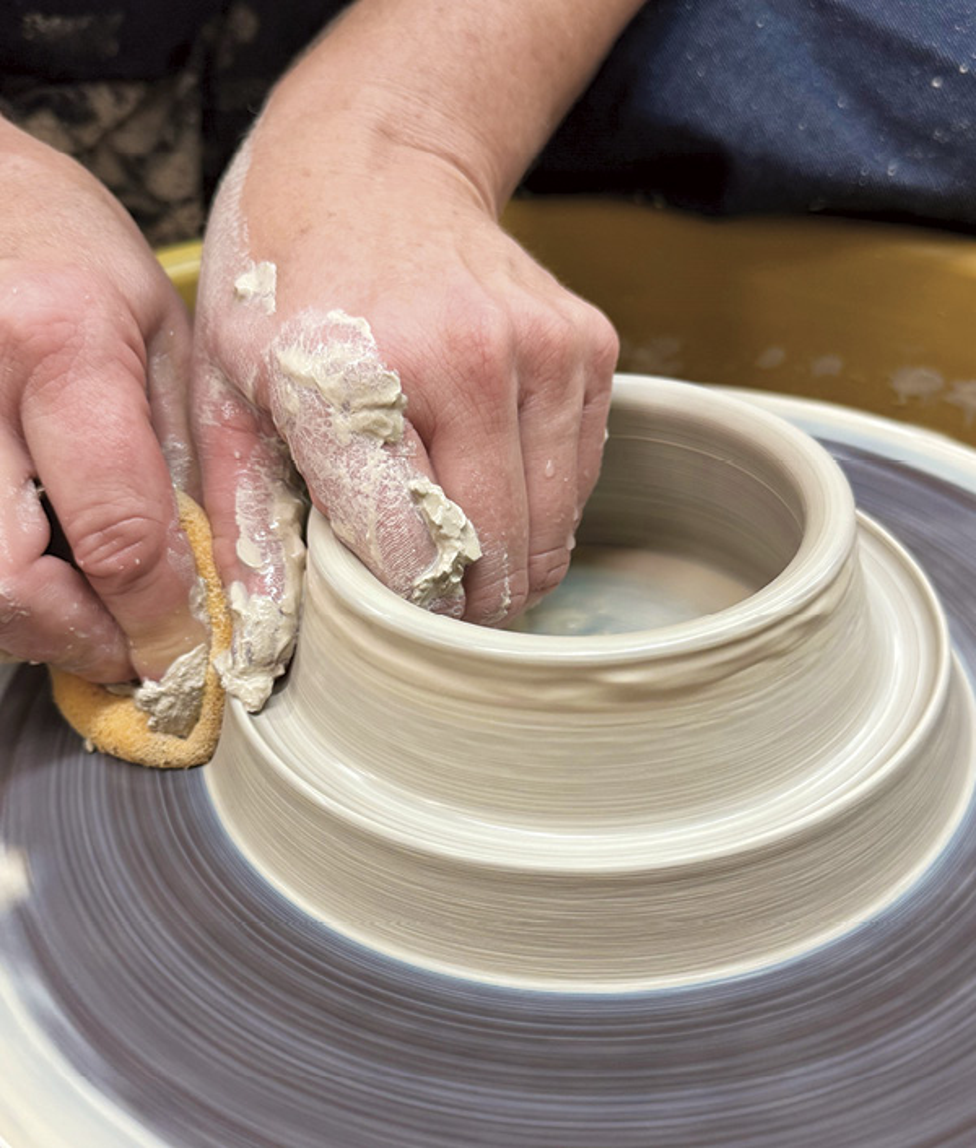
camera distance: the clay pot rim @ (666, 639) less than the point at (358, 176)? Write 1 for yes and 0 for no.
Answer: 1
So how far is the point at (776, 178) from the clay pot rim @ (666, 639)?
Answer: Approximately 24.8 centimetres
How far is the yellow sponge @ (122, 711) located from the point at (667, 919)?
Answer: Approximately 14.7 centimetres
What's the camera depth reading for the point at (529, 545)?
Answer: Approximately 43.1 centimetres
